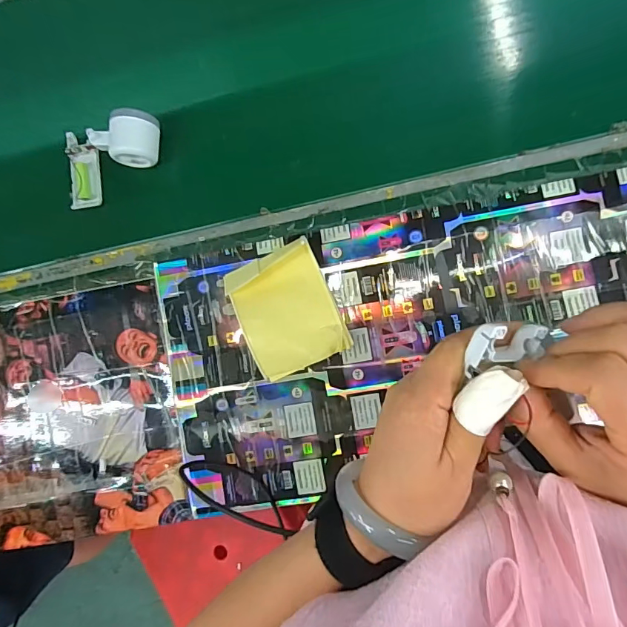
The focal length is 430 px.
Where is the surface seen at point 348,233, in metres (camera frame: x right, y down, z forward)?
(0.042, -0.095, 0.513)

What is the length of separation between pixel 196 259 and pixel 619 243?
490 mm

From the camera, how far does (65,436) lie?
56.2 centimetres

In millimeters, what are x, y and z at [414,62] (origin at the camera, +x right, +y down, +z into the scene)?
(157, -389, 662)

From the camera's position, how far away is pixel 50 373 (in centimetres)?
56.7

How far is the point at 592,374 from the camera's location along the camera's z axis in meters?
0.191

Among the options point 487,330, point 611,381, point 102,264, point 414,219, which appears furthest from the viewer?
point 102,264

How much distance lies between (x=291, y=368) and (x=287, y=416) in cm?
5.9

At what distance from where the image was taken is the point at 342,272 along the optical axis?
0.509 m

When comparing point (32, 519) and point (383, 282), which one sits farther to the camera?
point (32, 519)

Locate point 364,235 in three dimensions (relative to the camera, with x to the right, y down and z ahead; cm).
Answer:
(6.0, -9.3, 50.9)

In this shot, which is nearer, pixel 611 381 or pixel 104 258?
pixel 611 381

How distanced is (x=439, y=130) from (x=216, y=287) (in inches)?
18.73

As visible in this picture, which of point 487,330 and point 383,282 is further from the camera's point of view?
point 383,282

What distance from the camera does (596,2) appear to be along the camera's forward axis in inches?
31.67

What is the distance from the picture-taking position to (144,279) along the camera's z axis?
0.547 metres

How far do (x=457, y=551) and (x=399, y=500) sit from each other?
35mm

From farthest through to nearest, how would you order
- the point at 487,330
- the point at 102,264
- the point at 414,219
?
the point at 102,264
the point at 414,219
the point at 487,330

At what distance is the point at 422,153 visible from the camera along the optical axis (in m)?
0.736

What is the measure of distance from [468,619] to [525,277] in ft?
1.270

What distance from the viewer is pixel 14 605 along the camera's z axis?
31.54 inches

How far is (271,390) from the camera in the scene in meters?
0.519

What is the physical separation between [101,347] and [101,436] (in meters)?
0.115
